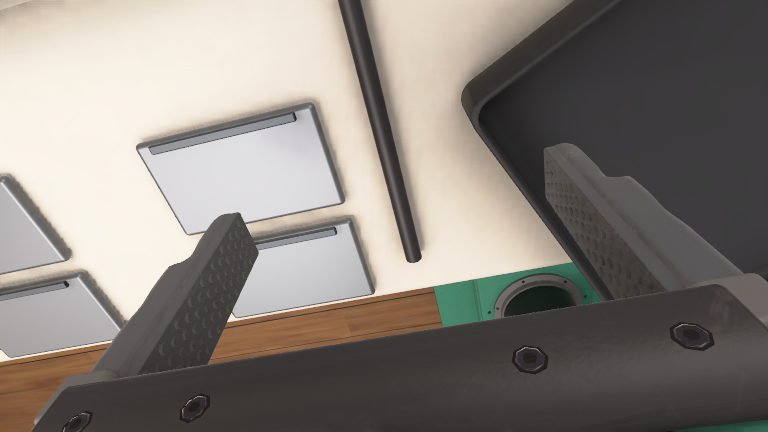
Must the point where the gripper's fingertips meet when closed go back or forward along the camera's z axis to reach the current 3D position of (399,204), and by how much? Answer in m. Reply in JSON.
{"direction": "forward", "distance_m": 0.075}

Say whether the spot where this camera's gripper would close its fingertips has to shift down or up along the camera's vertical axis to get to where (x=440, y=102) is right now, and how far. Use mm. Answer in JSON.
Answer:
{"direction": "up", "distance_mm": 53}

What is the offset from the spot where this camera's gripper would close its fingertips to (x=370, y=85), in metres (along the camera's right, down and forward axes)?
(-0.009, -0.057, 0.041)

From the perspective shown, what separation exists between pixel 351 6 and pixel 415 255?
13.7 centimetres

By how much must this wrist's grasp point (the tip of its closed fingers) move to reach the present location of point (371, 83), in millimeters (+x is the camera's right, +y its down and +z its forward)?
(-8, -58, 41)

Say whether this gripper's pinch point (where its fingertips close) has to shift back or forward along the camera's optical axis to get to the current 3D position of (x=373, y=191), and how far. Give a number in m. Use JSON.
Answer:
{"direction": "forward", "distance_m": 0.083}

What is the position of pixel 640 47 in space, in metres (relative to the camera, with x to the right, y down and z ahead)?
(0.119, -0.078, 0.191)

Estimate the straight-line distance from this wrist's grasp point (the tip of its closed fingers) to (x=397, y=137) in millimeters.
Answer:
76

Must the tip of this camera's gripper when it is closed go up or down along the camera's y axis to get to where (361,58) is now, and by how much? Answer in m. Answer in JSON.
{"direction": "up", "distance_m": 0.067}

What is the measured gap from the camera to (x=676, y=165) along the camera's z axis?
22.1cm

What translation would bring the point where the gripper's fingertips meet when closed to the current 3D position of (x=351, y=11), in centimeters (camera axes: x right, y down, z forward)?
(-1.6, -8.4, 2.5)

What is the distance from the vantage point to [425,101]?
20.9 centimetres

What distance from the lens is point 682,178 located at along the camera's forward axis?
0.739 ft

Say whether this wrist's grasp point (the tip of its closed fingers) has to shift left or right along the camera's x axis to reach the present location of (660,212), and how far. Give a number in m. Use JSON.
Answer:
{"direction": "right", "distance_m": 0.062}

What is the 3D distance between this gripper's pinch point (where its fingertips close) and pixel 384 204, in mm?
87

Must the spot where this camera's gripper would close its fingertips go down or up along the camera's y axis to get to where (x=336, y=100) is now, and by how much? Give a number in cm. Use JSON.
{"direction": "up", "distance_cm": 5.4}

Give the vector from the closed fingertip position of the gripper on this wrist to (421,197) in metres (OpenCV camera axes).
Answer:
(0.019, -0.006, 0.085)

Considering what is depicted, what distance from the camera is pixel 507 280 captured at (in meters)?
0.916
